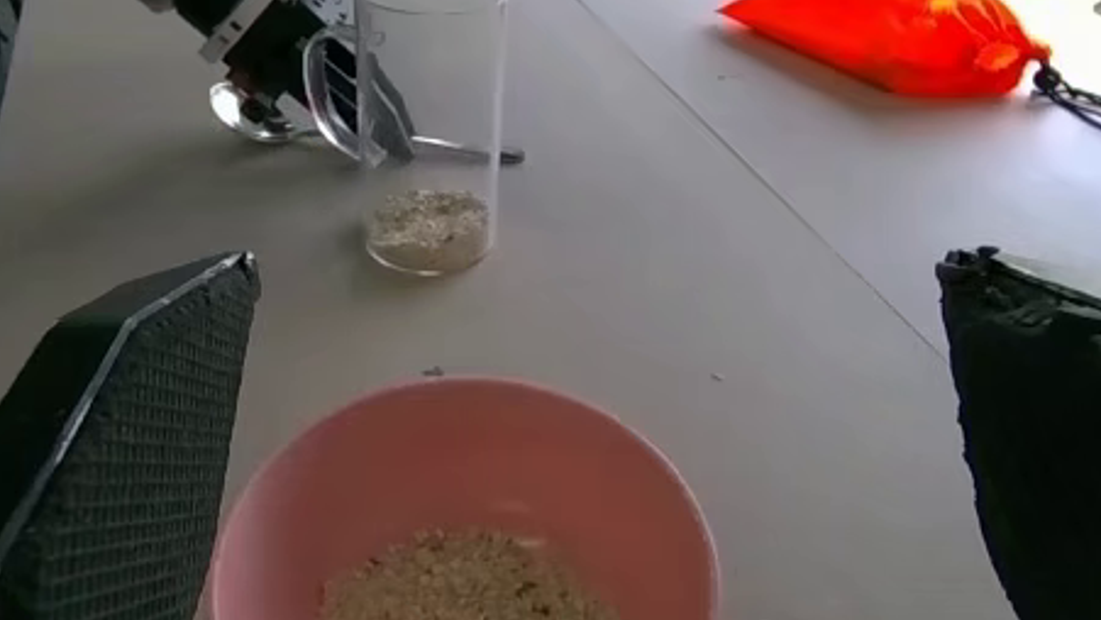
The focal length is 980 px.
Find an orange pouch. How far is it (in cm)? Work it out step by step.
Pixel: (909, 32)
Edges: (723, 11), (1048, 51)
Size in the image = sqrt((1048 - 723)^2 + (51 - 11)^2) = 327 px
Real size: about 21.2 cm
Depth = focal length * real size / size in the image = 980 * 21.2 / 327 = 63.5 cm
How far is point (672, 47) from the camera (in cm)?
68.0
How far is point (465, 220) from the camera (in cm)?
44.9
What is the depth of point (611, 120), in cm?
58.7
